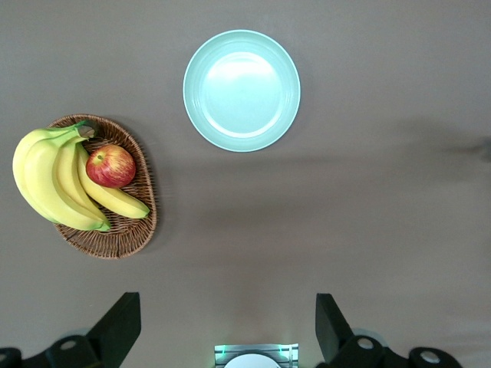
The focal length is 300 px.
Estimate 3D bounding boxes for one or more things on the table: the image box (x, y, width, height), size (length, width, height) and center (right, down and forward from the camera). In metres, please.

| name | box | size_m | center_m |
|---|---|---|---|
| turquoise plate | [183, 30, 118, 122] | [0.193, 0.191, 0.019] | [-0.006, -0.157, 0.517] |

